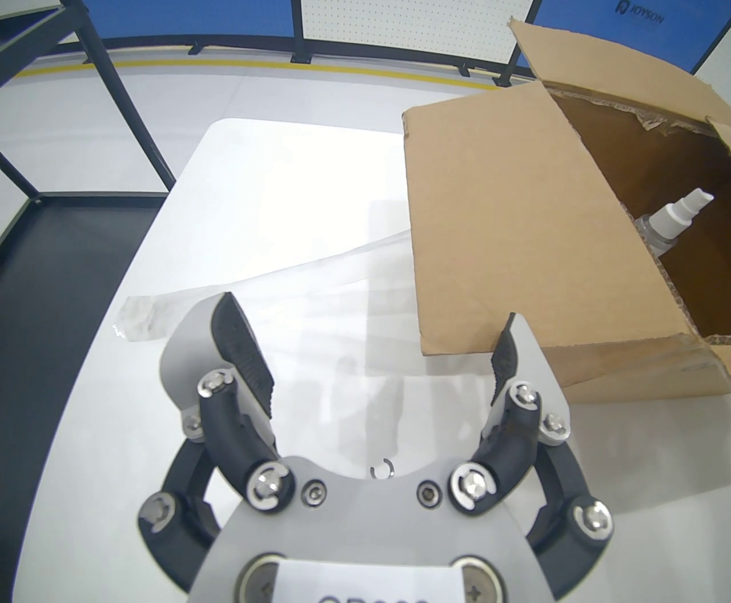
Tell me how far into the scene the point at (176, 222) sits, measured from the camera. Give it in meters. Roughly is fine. 0.31m
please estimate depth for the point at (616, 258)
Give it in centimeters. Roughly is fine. 13cm
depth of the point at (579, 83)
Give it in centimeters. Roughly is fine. 22cm
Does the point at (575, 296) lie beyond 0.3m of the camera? no
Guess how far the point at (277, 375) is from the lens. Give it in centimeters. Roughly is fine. 24cm
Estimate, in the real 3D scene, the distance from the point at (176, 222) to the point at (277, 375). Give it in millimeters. 228mm
